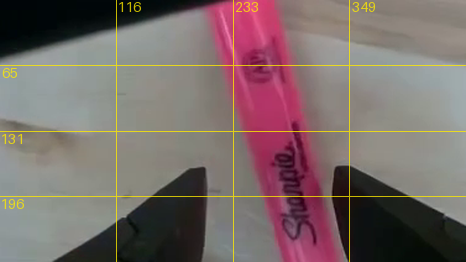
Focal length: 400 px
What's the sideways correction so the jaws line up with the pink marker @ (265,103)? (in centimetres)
0.3 centimetres left
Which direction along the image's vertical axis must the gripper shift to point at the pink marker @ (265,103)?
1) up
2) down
1
